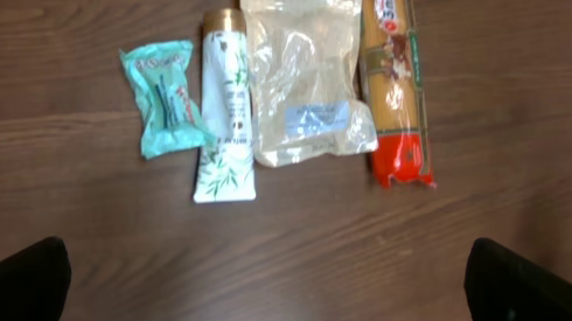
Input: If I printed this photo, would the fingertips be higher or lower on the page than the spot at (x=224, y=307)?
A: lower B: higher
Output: B
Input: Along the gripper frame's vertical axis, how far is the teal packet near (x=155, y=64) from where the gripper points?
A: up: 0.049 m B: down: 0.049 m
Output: B
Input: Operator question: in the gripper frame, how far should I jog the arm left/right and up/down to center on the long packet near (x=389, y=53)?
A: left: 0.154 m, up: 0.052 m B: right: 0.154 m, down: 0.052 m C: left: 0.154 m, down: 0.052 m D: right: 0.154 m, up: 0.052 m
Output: B
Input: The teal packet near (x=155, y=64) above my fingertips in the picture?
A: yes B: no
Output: A
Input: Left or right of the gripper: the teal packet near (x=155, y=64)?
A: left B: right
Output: A
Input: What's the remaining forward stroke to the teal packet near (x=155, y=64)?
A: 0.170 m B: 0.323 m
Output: B
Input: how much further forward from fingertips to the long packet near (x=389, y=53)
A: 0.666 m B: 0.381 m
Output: B
